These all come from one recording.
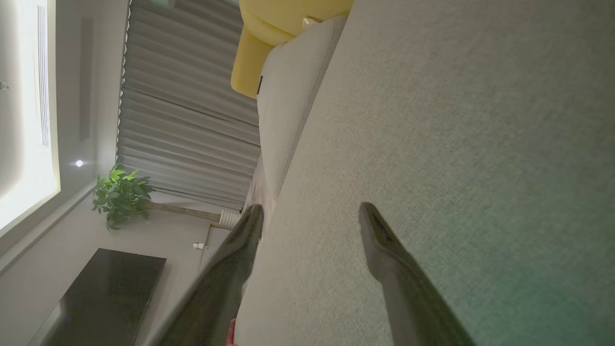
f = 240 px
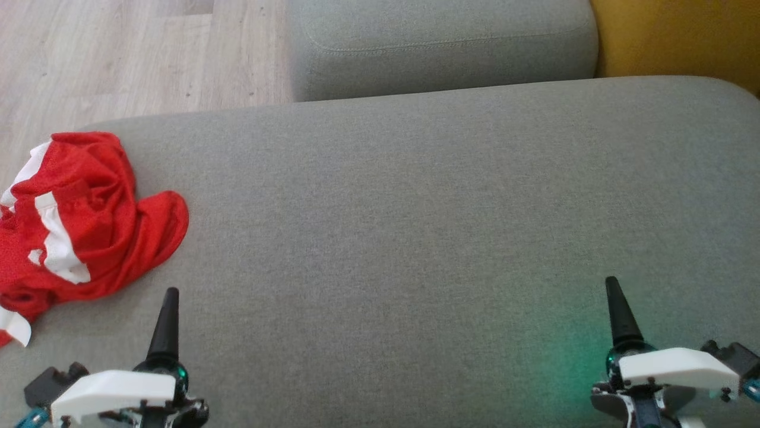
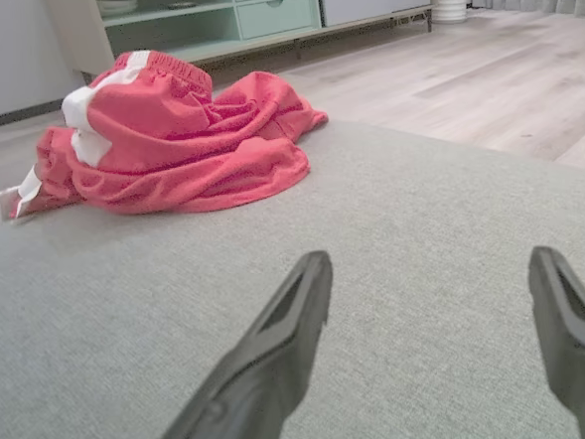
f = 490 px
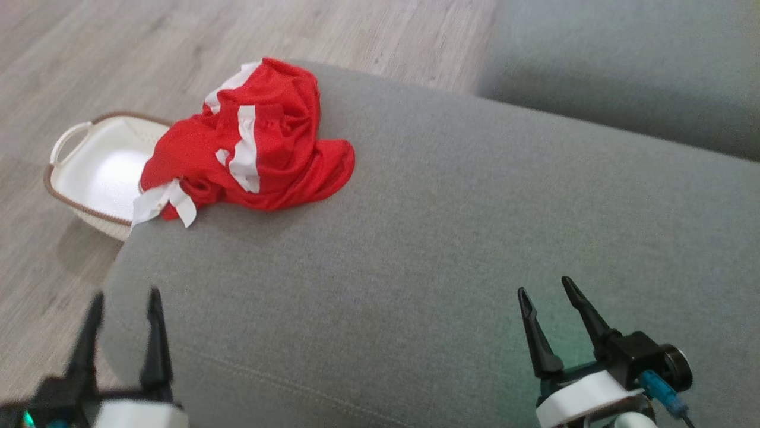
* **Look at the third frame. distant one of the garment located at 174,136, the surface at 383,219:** the garment located at 174,136
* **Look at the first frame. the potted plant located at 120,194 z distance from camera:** 3.03m
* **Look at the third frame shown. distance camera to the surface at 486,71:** 2.13m
